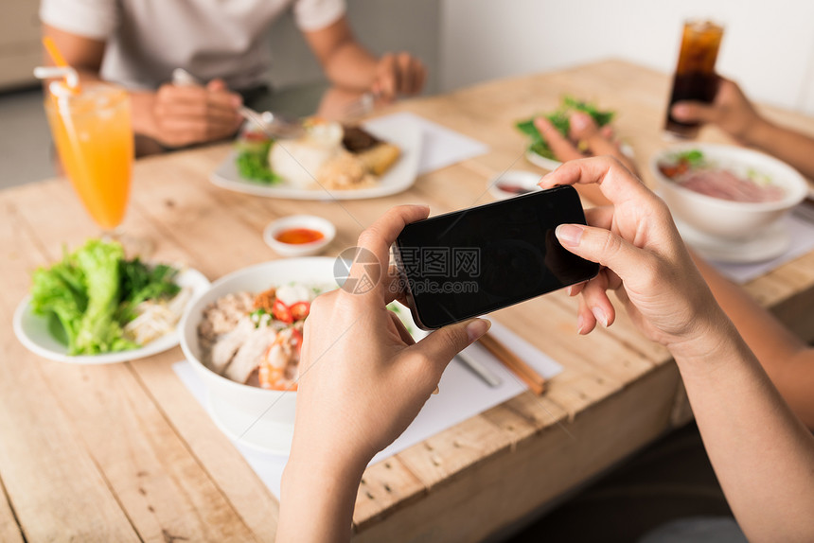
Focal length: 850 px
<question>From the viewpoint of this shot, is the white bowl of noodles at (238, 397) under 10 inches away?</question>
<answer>Nope</answer>
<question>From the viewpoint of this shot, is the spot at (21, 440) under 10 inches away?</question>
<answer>Nope</answer>
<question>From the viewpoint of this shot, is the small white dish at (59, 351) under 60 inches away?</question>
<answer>Yep</answer>
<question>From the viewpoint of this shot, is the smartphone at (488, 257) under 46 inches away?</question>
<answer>Yep</answer>
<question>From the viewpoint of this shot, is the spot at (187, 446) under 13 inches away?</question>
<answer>Nope</answer>
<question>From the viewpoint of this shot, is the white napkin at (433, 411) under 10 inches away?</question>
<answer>Nope</answer>
